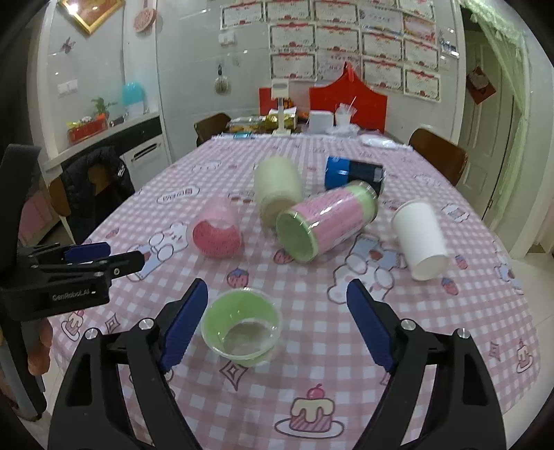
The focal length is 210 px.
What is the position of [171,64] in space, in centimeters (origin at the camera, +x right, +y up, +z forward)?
(-73.5, 112.2, 103.9)

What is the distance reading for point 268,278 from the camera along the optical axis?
0.244m

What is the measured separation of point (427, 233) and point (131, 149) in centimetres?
148.1

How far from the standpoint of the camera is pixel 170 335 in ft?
0.223

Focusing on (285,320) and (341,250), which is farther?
(341,250)

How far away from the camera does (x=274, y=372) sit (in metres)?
0.154

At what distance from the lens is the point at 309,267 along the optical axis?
0.836ft

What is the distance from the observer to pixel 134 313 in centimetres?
19.6

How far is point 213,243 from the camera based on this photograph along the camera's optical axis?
25.9cm

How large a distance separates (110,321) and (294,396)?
220 millimetres

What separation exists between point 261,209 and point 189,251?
11.8cm

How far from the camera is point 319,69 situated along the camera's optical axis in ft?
3.242

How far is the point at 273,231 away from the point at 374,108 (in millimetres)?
993

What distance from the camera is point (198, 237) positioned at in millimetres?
254

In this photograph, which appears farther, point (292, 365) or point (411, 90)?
point (411, 90)

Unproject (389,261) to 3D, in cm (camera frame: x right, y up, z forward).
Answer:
(15.0, -4.8, 25.3)

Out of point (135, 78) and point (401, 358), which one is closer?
point (401, 358)

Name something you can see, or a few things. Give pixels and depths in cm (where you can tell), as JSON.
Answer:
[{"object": "black jacket", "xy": [89, 187]}, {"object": "small green cup", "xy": [241, 326], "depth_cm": 19.3}, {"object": "pink checked tablecloth", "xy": [311, 374], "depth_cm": 15.1}]
